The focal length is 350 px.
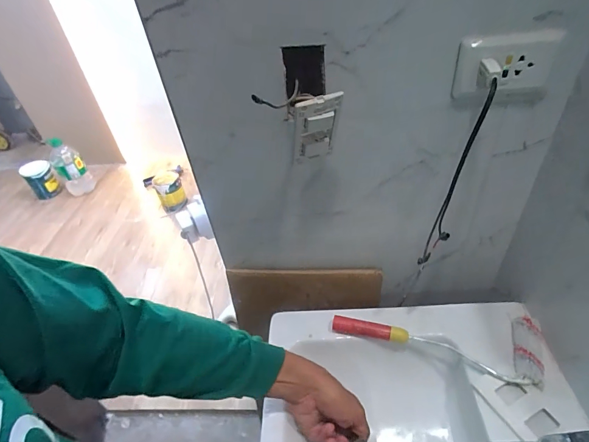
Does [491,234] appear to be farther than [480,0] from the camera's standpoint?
Yes

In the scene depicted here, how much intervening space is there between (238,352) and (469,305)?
0.409 metres

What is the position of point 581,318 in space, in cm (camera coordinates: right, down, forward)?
(38.3, 13.0, 47.3)

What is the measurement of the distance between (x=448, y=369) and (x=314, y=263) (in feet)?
0.936

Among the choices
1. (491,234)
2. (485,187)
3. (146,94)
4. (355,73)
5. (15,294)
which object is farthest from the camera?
(146,94)

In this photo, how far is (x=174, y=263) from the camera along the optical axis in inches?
85.68

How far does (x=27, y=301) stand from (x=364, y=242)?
508 mm

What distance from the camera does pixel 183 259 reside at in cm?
216.4

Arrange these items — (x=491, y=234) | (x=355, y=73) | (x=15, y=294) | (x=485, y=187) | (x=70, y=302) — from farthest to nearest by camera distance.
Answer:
(x=491, y=234) > (x=485, y=187) > (x=355, y=73) > (x=70, y=302) > (x=15, y=294)

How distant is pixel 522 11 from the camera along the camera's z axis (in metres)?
0.501

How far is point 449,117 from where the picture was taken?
50.2 cm

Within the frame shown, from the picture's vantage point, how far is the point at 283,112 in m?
0.434

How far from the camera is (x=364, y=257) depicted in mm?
673

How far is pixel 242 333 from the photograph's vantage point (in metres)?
0.465

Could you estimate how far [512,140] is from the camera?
1.668ft

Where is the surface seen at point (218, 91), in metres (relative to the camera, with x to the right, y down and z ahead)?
(-0.100, -0.170, 0.466)

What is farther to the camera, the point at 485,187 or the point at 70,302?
the point at 485,187

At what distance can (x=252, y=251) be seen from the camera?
0.681m

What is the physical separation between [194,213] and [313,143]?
644 mm

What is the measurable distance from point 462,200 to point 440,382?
300 millimetres

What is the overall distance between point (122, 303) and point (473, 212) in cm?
54.5

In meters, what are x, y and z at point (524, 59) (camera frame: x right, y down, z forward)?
(0.276, -0.194, 0.426)

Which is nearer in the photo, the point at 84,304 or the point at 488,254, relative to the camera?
the point at 84,304
